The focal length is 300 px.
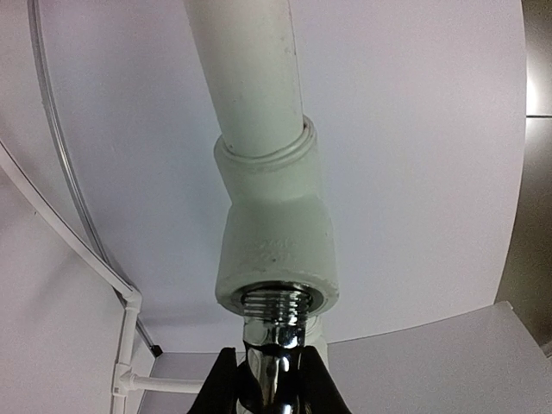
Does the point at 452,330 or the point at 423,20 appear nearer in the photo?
the point at 423,20

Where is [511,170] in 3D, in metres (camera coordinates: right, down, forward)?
(0.509, -0.078, 0.480)

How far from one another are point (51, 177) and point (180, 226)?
25.5 centimetres

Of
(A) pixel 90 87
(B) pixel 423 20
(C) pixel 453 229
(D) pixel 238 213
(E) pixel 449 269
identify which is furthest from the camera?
(E) pixel 449 269

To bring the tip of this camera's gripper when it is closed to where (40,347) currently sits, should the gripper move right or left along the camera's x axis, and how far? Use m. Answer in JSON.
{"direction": "left", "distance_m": 0.339}

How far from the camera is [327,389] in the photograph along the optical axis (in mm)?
65

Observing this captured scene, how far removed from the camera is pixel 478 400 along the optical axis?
1.390ft

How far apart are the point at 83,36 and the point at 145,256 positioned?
44.0cm

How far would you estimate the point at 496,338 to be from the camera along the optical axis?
1.764ft

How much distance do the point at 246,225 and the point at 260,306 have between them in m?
0.024

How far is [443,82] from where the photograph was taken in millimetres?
419

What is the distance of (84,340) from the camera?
1.372 feet

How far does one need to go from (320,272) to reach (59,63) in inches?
22.82

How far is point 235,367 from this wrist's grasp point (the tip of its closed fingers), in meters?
0.023

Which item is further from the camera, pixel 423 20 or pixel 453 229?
pixel 453 229

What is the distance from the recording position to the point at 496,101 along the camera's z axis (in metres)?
0.425

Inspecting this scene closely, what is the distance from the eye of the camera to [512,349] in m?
0.491

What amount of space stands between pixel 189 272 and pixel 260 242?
0.537 metres

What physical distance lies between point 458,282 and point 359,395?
348 mm

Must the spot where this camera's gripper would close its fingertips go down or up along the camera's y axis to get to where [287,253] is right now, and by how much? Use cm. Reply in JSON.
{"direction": "up", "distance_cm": 3.9}

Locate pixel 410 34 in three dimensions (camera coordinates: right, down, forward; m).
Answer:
(0.227, -0.281, 0.389)

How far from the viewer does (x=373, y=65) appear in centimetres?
41.5

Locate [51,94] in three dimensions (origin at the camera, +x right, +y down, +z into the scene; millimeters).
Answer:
(-401, -208, 417)

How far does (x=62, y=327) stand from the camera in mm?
373

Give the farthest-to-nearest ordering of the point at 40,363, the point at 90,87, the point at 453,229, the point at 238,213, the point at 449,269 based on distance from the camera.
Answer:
the point at 449,269 > the point at 453,229 > the point at 90,87 > the point at 40,363 > the point at 238,213

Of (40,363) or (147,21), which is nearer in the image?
(40,363)

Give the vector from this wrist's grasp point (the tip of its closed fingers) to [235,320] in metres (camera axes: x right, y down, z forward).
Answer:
(-0.079, 0.204, 0.544)
